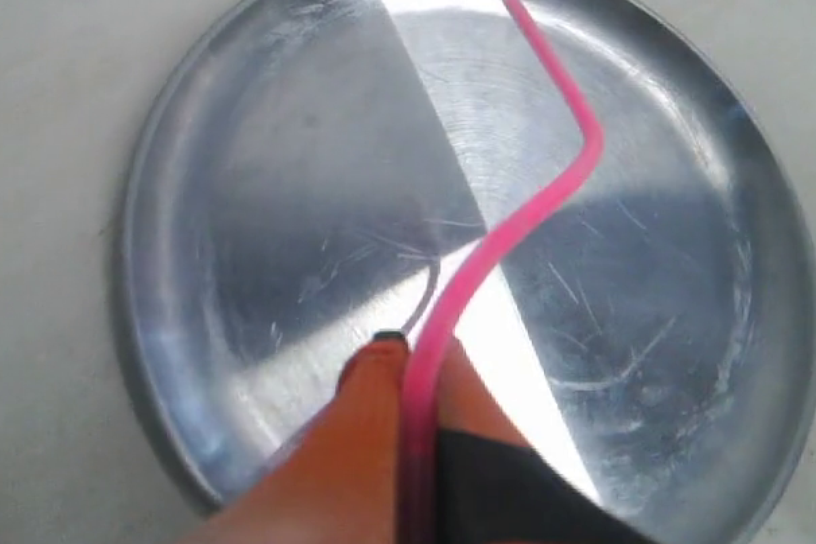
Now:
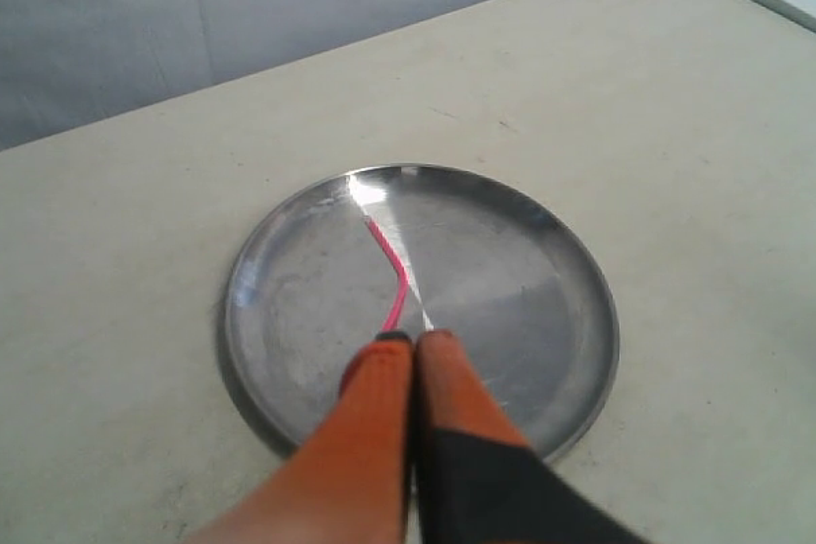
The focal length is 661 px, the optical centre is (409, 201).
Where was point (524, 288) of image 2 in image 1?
[664, 202]
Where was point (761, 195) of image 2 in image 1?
out of view
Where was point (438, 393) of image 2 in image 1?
on the gripper
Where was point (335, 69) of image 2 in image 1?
out of view
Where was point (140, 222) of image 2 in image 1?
out of view
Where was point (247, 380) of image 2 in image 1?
[173, 414]
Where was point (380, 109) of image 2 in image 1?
out of view
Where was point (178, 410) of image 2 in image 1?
[38, 463]
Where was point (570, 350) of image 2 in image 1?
[742, 325]
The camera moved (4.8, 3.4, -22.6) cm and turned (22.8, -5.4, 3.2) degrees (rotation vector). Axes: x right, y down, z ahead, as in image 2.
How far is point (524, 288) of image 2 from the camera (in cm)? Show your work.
Match in image 1: (664, 202)
Lens distortion: small
With the camera's turn undone = (664, 202) rotated by (-22.8, 5.4, -3.2) degrees = (772, 468)
Disparity in x = 772 − 524 = 248 px
Pixels from centre = 772 − 409 = 363 px
Depth = (focal length × move right − pixels from centre × move ahead) ÷ disparity = (661 × 4.8 − 363 × (-22.6)) ÷ 248 = (3172.8 − (-8203.8)) ÷ 248 = 11376.6 ÷ 248 = 45.9 cm
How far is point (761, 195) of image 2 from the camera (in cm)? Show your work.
Match in image 1: out of view, so can't triangulate
Depth by eye ≈ 56.4 cm
